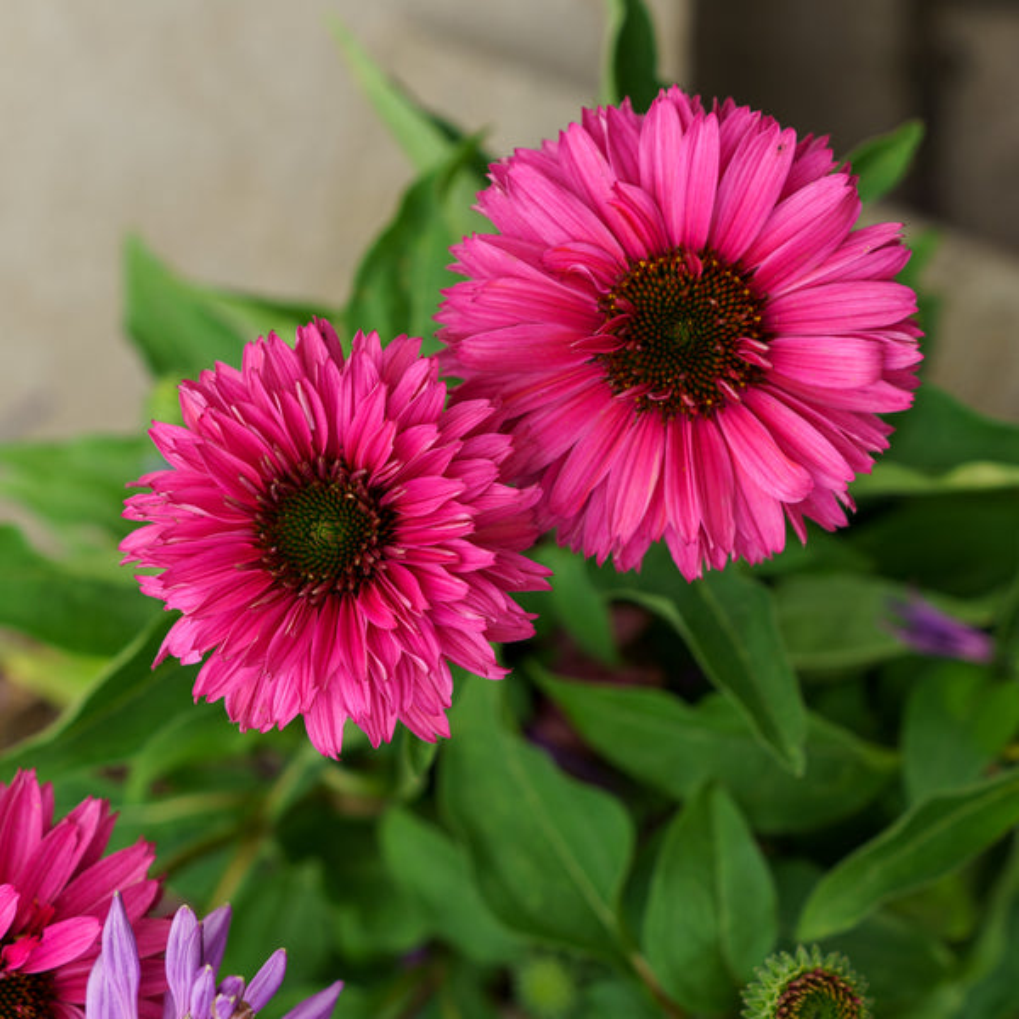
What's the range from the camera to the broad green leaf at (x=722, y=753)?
37 centimeters
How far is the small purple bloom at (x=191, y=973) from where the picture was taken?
26 centimeters
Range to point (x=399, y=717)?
27 centimeters
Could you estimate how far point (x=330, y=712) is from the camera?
27 centimeters
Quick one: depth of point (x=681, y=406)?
28 centimeters
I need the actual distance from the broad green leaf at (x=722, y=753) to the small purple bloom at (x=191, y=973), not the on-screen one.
15 centimeters
